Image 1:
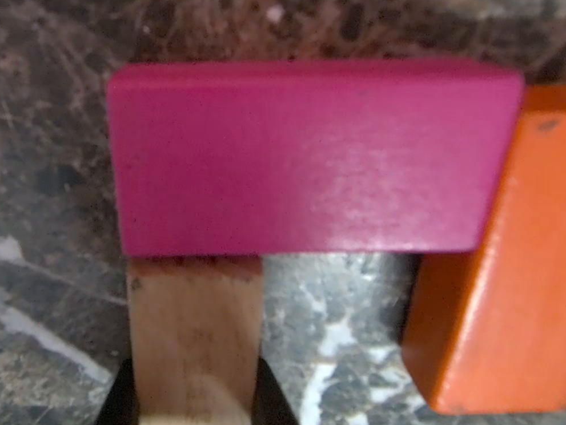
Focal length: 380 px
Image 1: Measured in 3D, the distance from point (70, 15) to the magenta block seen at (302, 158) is 0.045 m.
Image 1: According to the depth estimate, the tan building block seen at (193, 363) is 0.076 m from the camera.
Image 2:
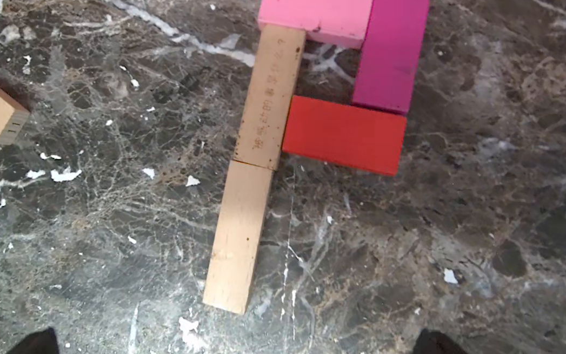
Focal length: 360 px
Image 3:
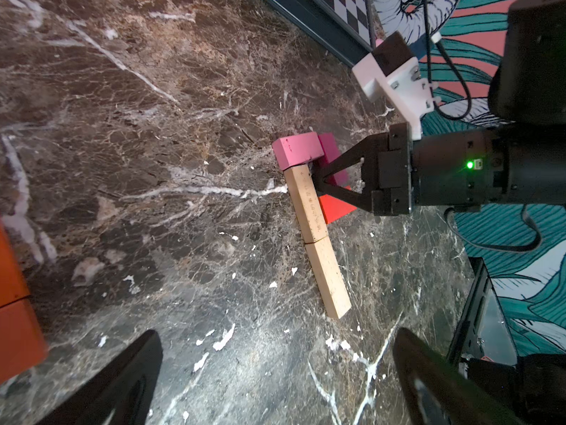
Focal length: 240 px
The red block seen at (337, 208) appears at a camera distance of 0.274 m.
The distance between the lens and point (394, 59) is 0.205 m.
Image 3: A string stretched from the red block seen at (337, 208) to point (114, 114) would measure 0.221 m.
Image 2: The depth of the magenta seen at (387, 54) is 0.200 m.
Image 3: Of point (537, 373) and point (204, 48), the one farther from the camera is point (537, 373).
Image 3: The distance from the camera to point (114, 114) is 0.163 m.
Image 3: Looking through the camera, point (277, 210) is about 0.239 m away.
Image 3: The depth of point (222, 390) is 0.175 m.
